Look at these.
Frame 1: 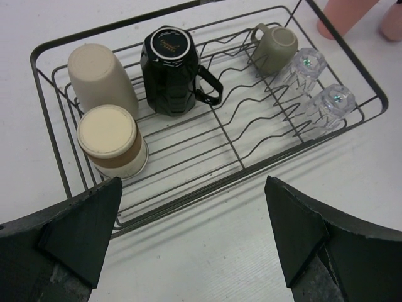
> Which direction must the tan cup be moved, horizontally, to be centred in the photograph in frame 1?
right
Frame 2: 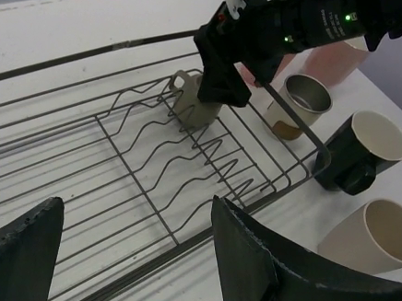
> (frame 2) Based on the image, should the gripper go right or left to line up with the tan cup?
right
